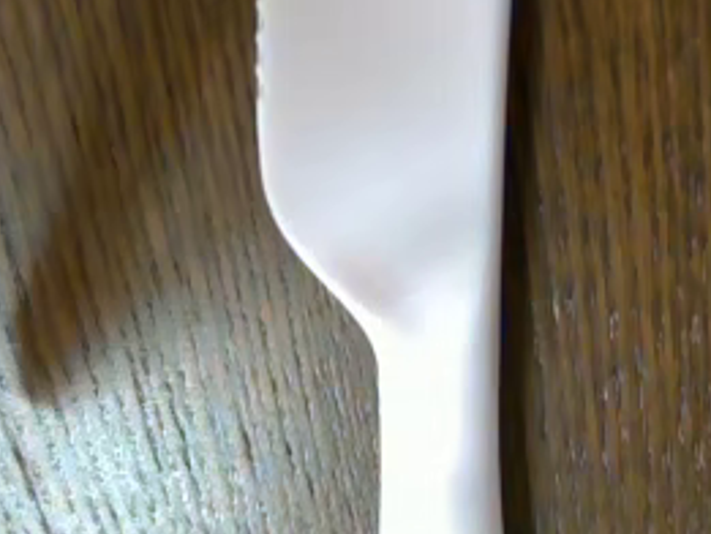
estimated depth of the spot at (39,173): 91 mm
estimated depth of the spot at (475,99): 78 mm
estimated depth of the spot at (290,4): 76 mm
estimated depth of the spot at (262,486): 109 mm
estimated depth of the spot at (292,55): 78 mm
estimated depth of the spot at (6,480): 115 mm
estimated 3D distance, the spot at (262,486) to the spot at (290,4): 59 mm
